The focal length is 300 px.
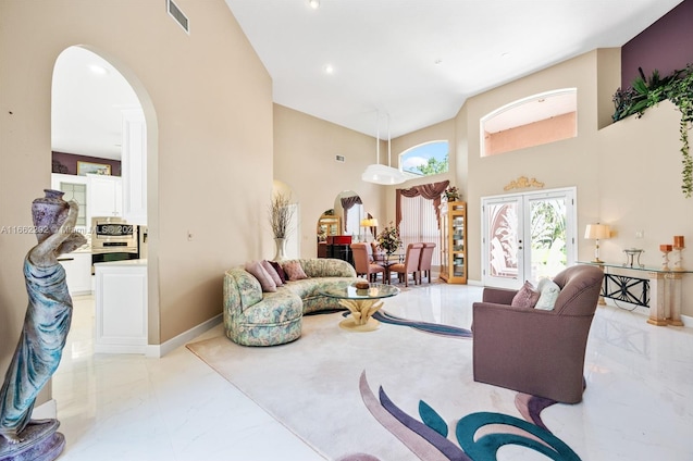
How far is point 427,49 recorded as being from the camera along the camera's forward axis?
522 centimetres

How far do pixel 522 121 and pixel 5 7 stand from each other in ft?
26.3

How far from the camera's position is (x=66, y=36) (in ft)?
7.05

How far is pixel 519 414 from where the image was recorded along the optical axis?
80.2 inches

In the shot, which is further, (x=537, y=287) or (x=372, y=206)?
(x=372, y=206)

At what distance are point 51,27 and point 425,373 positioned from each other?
3.86 metres

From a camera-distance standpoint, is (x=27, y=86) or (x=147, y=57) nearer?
(x=27, y=86)

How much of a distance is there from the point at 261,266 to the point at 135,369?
1.75m

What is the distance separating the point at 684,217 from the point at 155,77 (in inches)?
268

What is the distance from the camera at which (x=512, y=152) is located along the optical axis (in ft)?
20.9

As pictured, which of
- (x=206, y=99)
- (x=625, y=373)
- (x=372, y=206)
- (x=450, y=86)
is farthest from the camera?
(x=372, y=206)

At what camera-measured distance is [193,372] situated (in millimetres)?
2691

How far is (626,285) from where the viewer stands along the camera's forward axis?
4760 mm

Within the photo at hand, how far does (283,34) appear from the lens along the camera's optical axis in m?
4.88

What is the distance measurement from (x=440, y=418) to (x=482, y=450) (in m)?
0.34

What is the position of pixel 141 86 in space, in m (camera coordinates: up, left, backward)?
(1.40, 1.99, -2.88)

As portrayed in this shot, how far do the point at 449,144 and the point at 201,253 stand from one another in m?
7.17

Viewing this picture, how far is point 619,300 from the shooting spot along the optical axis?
485 cm

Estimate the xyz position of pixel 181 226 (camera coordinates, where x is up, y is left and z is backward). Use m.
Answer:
(0.04, 1.88, -3.38)

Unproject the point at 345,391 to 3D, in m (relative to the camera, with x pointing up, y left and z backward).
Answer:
(-1.27, 0.01, -2.33)

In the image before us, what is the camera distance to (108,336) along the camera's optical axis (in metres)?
3.15

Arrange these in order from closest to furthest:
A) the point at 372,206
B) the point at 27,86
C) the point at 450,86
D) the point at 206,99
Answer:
the point at 27,86
the point at 206,99
the point at 450,86
the point at 372,206
